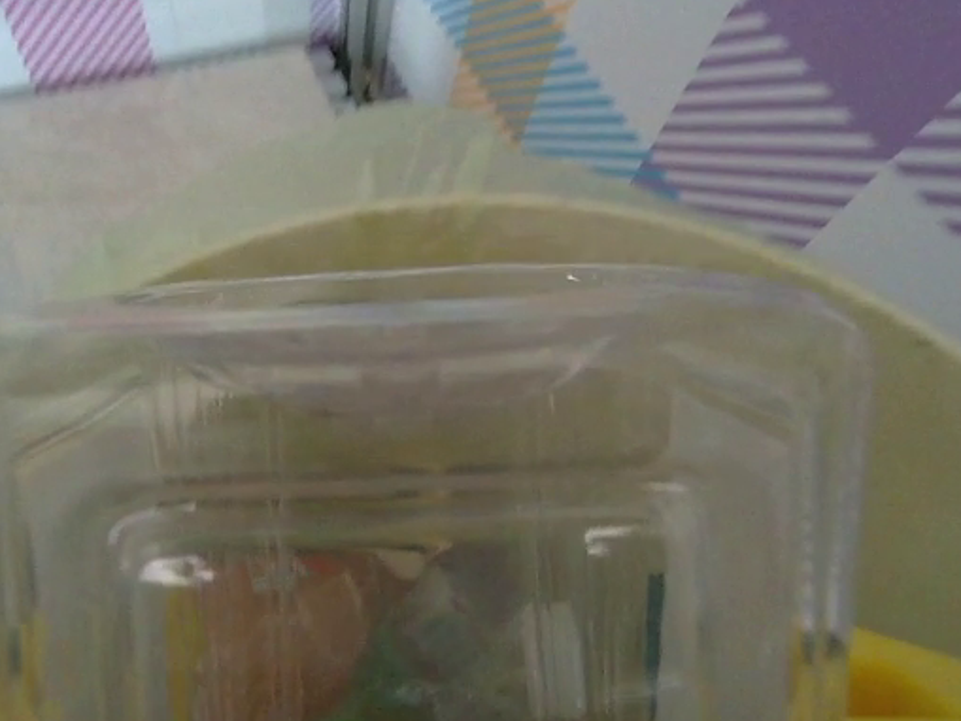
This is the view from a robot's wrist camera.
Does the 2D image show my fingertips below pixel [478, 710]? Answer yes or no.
no
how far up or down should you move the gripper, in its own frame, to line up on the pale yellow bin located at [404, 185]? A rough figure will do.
0.04 m up
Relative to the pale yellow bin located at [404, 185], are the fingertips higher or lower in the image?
lower
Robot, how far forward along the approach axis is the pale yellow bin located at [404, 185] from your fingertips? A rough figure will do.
0.08 m
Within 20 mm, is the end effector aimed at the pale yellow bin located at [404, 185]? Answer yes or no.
no
